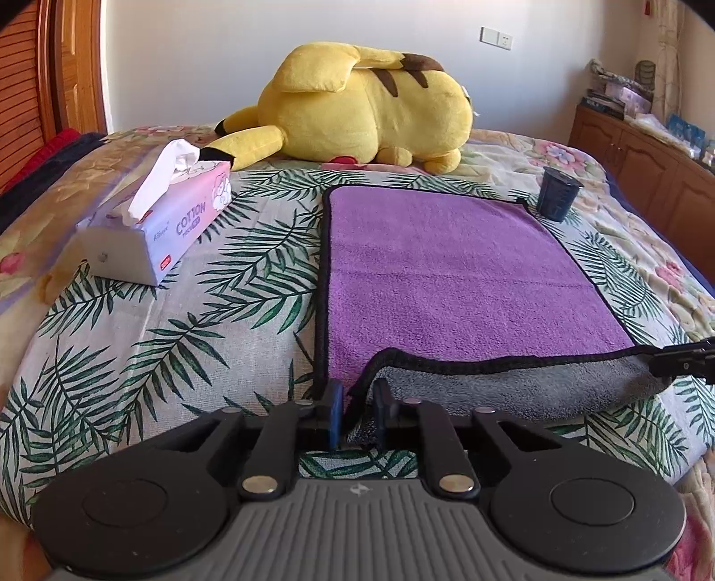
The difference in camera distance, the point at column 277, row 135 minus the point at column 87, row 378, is 29.6 centimetres.
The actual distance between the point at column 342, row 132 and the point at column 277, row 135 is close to 10.4 centimetres.
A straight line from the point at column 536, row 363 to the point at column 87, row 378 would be 30.4 centimetres long.
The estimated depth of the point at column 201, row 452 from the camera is 6.7 centimetres.
